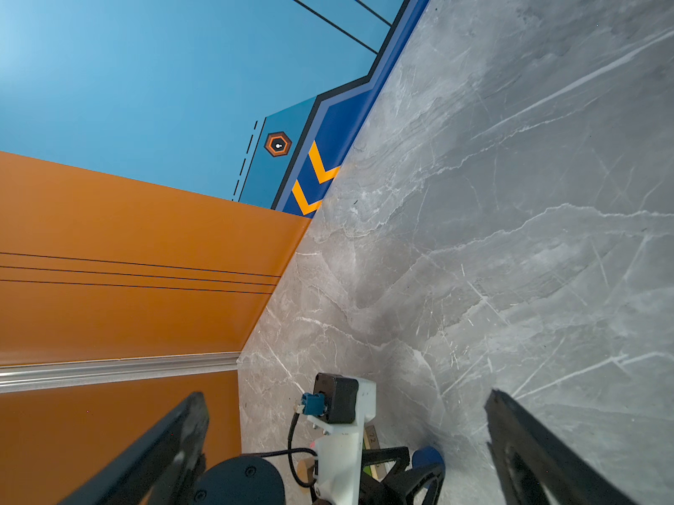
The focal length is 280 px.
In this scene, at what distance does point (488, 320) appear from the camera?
25.4 cm

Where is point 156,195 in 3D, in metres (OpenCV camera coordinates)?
(-0.313, -0.093, 0.501)

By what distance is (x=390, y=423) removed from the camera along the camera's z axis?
343 mm

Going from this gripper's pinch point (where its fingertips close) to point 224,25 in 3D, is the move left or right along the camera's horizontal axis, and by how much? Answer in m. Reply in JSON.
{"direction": "left", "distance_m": 0.146}

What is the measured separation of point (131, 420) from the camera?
783 mm

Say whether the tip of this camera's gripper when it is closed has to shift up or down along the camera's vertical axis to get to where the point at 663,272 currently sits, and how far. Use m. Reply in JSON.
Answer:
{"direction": "up", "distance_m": 0.037}

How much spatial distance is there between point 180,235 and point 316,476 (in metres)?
0.492

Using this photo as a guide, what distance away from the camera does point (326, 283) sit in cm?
51.5

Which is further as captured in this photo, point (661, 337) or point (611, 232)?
point (611, 232)

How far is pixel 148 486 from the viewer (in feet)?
0.234

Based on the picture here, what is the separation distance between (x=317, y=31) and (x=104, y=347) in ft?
2.834

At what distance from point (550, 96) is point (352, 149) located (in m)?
0.306

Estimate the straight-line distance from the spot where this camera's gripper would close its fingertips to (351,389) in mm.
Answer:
144

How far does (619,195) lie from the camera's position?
185 mm

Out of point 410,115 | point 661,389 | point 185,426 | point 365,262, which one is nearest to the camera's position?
point 185,426

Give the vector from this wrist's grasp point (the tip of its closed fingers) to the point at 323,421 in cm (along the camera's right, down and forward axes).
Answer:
(-1.3, 7.5, 12.9)

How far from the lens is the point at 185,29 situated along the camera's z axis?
35.4cm

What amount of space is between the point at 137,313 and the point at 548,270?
820 mm

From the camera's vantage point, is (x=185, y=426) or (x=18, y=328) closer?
(x=185, y=426)

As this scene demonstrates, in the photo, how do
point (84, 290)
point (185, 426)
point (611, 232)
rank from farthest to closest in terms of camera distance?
point (84, 290)
point (611, 232)
point (185, 426)

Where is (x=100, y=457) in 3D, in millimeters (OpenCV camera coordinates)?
(-571, 463, 719)

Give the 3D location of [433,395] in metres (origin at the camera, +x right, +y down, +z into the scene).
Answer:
(0.102, 0.140, 0.297)

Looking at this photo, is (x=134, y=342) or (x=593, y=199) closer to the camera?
(x=593, y=199)

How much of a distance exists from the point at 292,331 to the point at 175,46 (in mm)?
489

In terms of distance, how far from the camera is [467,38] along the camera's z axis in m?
0.305

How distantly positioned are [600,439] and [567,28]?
292mm

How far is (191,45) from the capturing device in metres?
0.368
